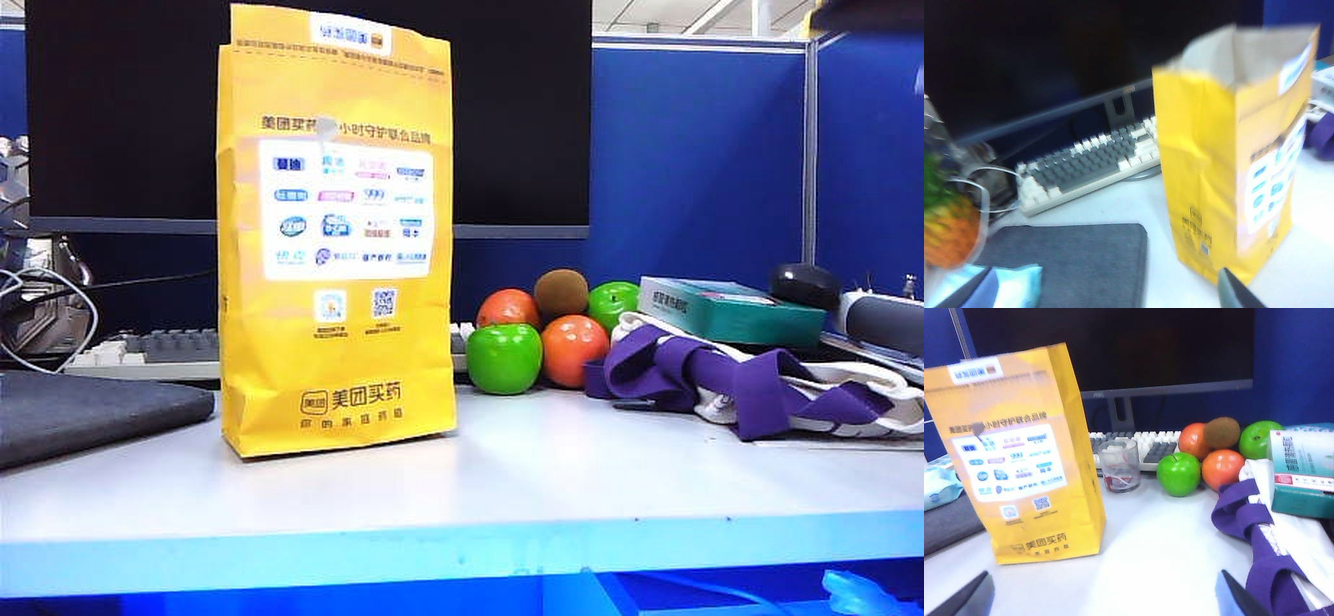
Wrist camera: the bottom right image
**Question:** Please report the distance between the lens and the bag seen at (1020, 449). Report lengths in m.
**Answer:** 0.346 metres

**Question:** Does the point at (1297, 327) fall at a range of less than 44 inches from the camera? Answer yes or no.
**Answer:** yes

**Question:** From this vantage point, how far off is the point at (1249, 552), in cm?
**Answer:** 38.7 centimetres

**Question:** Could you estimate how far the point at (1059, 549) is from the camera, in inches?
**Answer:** 16.5 inches

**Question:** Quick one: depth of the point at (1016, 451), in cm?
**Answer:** 34.7 centimetres

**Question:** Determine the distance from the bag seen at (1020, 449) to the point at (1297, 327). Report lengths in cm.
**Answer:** 56.6 centimetres

